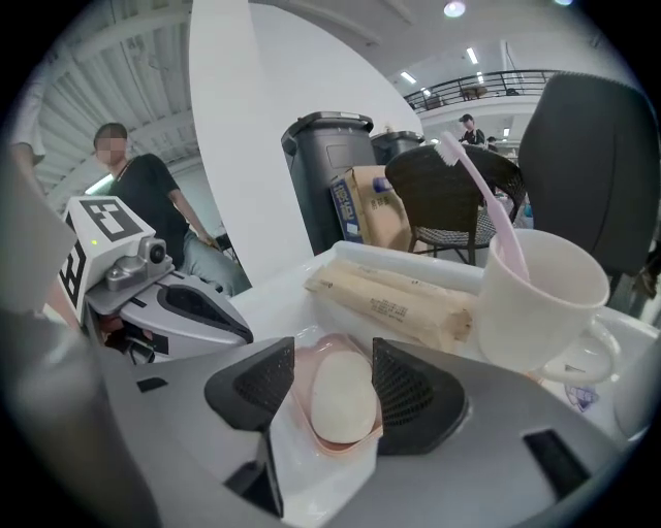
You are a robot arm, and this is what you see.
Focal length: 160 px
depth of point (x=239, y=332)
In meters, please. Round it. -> 0.11
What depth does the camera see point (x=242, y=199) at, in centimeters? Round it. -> 40
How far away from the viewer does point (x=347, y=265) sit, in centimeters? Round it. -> 24
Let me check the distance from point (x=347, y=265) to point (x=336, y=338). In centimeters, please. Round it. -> 11
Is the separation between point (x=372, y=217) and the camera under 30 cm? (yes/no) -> no
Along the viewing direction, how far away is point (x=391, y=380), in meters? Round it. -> 0.09
